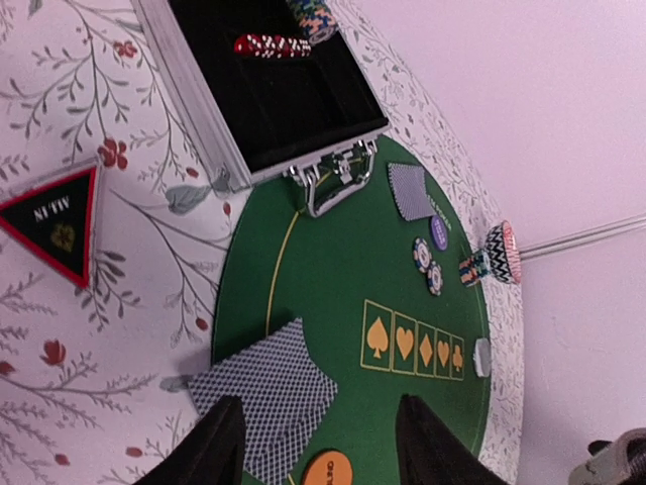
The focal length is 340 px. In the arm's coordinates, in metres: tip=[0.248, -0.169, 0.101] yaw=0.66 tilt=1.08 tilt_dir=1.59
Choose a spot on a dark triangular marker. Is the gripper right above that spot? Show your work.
Dark triangular marker: pixel (55, 227)
Where the gripper would land: (179, 383)
Error right in the image ~ -0.074 m
Error up in the image ~ 0.063 m
Image right, in the arm's axes = (cos(yaw), sin(yaw)) = (cos(0.66), sin(0.66)) = (0.790, 0.613)
Image up, in the arm's axes = (-sin(yaw), cos(yaw)) = (-0.613, 0.790)
Move = error right * image right + error up * image up = -0.074 * (0.790, 0.613) + 0.063 * (-0.613, 0.790) = (-0.097, 0.004) m
Goal = tip + move = (0.248, -0.169) + (-0.097, 0.004) = (0.151, -0.165) m
Distance to move = sqrt((-0.097)**2 + 0.004**2) = 0.097 m
Lined up (within 0.02 m)? 0.097 >= 0.02, so no
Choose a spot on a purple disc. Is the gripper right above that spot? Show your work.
Purple disc: pixel (437, 232)
Where the gripper would land: (179, 383)
Error right in the image ~ 0.309 m
Error up in the image ~ 0.164 m
Image right, in the arm's axes = (cos(yaw), sin(yaw)) = (cos(0.66), sin(0.66)) = (0.790, 0.613)
Image up, in the arm's axes = (-sin(yaw), cos(yaw)) = (-0.613, 0.790)
Move = error right * image right + error up * image up = 0.309 * (0.790, 0.613) + 0.164 * (-0.613, 0.790) = (0.144, 0.319) m
Goal = tip + move = (0.248, -0.169) + (0.144, 0.319) = (0.392, 0.150) m
Distance to move = sqrt(0.144**2 + 0.319**2) = 0.350 m
Lined up (within 0.02 m)? 0.350 >= 0.02, so no
